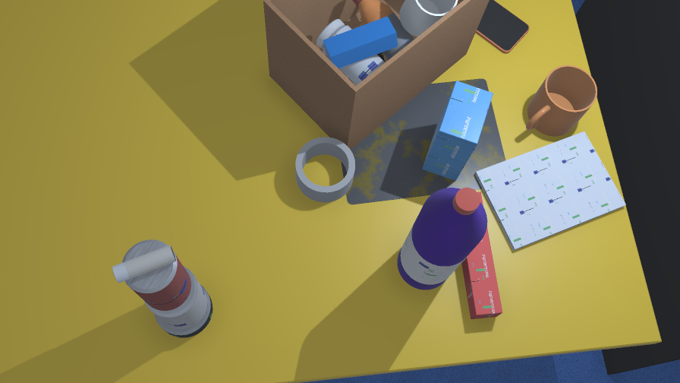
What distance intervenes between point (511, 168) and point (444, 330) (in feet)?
0.987

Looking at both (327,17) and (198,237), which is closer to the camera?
(198,237)

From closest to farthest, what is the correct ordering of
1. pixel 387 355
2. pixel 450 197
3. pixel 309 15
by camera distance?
pixel 450 197 < pixel 387 355 < pixel 309 15

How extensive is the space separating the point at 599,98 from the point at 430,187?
28.36 inches

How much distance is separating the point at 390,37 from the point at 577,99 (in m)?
0.369

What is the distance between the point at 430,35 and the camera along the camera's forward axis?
3.345ft

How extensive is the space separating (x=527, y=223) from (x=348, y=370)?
14.92 inches

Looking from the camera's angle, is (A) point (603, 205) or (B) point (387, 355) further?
(A) point (603, 205)

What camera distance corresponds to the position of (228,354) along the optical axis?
1.049m

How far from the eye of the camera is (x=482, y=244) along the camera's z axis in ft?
3.581

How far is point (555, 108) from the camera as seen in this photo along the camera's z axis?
1.127 metres

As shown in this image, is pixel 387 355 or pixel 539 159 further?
pixel 539 159

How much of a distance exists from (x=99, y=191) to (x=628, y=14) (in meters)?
1.152

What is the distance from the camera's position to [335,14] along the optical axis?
120.4 cm

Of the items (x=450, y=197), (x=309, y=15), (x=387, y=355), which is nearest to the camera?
(x=450, y=197)

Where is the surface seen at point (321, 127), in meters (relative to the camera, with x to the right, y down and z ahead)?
(-0.032, -0.110, 1.182)

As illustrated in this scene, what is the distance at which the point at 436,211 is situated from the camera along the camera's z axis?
870 millimetres

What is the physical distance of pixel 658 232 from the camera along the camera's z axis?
1.450 m

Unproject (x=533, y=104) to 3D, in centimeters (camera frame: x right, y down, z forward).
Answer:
(33.5, -15.1, 119.1)

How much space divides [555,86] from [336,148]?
1.344 feet

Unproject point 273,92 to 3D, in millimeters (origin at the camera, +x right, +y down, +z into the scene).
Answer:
(-117, -174, 1207)

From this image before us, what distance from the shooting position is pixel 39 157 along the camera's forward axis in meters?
1.142

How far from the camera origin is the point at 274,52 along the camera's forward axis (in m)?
1.118
